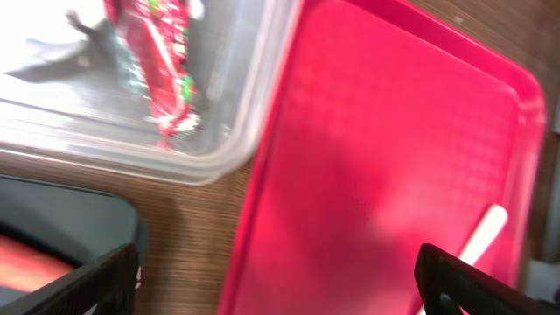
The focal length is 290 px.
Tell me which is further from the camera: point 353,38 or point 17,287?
point 353,38

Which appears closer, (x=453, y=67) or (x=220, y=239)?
(x=220, y=239)

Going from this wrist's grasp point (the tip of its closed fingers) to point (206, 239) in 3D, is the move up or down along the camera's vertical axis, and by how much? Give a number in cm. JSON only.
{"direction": "down", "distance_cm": 2.3}

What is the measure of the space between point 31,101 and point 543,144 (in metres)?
0.479

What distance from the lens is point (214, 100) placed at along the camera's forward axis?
19.3 centimetres

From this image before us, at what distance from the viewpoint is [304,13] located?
8.52 inches

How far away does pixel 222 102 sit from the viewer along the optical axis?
0.640 ft

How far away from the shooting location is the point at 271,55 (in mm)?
204

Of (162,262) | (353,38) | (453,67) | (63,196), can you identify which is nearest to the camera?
(63,196)

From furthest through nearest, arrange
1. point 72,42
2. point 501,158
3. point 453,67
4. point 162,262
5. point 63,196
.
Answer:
1. point 501,158
2. point 453,67
3. point 162,262
4. point 63,196
5. point 72,42

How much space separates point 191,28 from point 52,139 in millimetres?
107

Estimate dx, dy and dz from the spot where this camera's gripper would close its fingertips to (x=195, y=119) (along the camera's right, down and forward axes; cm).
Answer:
(-4.7, -5.6, 6.7)

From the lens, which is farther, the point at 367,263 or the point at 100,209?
the point at 367,263

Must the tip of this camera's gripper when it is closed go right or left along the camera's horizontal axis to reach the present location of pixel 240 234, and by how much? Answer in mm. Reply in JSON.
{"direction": "left", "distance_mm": 28}

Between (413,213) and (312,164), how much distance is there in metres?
0.113

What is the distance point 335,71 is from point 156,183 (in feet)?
0.518

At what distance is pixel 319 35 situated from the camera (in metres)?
0.221

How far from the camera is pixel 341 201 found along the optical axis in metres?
0.232

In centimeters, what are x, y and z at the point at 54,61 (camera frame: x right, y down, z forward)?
(-11.2, -4.8, 14.0)

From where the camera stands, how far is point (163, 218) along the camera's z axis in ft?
0.620

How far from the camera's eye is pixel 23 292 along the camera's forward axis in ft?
0.534

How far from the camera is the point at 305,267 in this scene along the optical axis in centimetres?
22.3

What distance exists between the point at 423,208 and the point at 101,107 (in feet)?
0.890

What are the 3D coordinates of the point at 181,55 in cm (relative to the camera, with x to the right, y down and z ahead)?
(-5.8, -6.0, 16.5)

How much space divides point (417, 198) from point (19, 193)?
29.3 centimetres

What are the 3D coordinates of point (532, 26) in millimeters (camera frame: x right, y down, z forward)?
(281, -147, 313)

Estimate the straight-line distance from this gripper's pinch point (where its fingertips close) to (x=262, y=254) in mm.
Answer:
122
